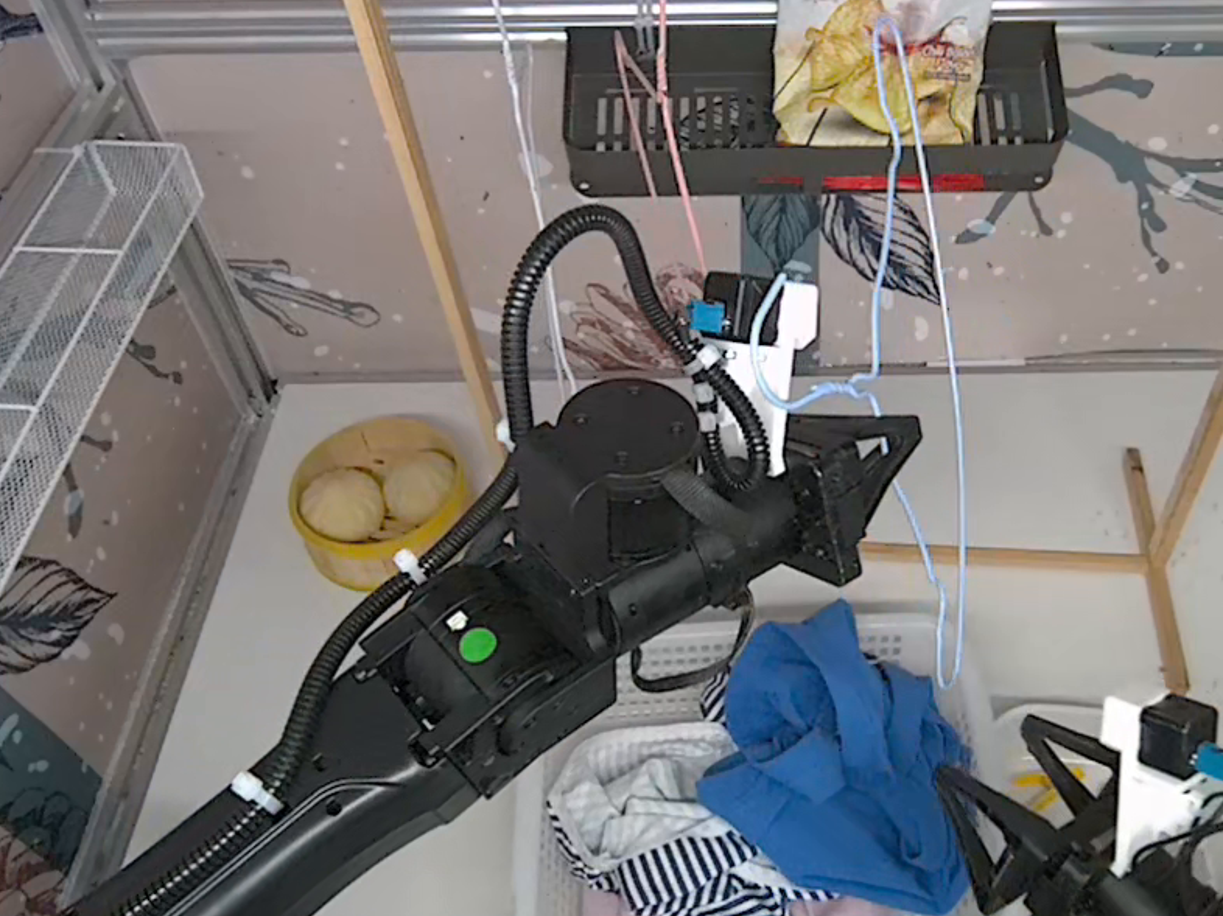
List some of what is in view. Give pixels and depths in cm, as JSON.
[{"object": "white wire mesh shelf", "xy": [78, 285], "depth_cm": 87.4}]
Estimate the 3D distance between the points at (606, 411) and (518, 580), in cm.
9.9
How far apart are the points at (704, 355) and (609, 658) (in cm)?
13.7
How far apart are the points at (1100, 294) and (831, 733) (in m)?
0.670
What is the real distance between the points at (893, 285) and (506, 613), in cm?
84.9
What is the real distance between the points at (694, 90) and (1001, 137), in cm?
26.4
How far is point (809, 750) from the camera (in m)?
0.796
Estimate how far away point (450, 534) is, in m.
0.499
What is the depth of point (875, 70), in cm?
89.6
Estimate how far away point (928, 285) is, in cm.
123.7
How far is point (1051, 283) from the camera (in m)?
1.235
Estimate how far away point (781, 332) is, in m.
0.525
